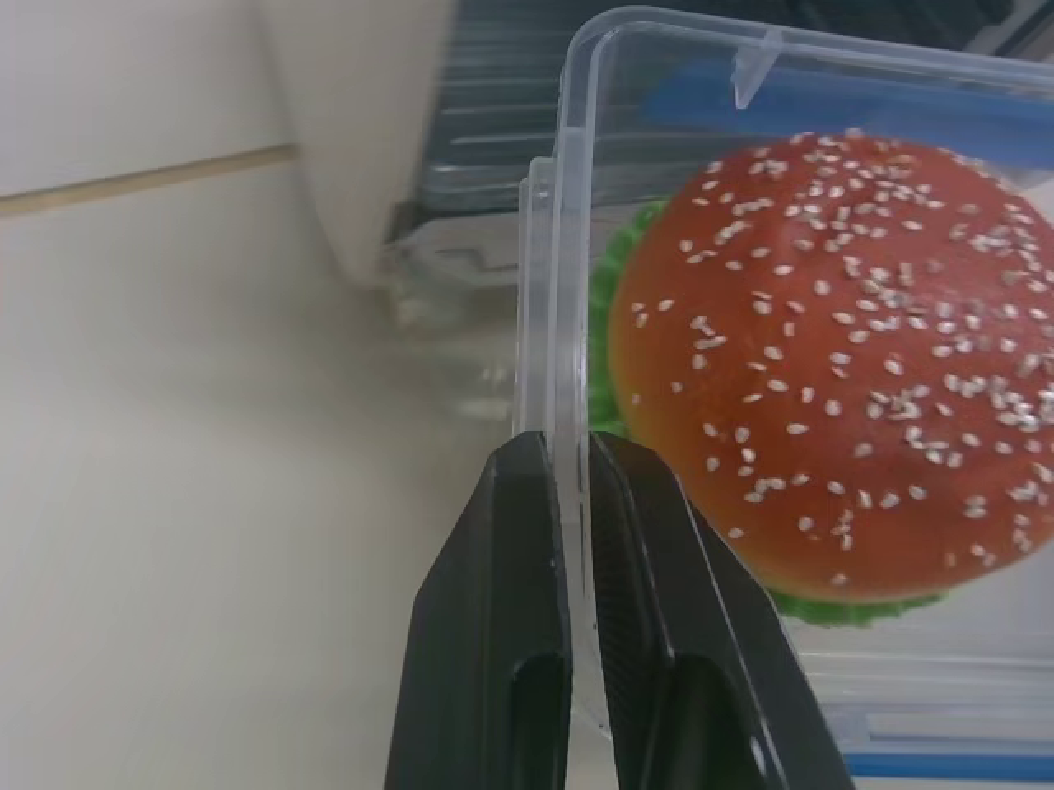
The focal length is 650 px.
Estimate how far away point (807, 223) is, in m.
0.123
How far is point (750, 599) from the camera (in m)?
0.064
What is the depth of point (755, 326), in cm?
11.9
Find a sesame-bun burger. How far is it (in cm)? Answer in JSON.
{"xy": [829, 344], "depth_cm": 11.7}
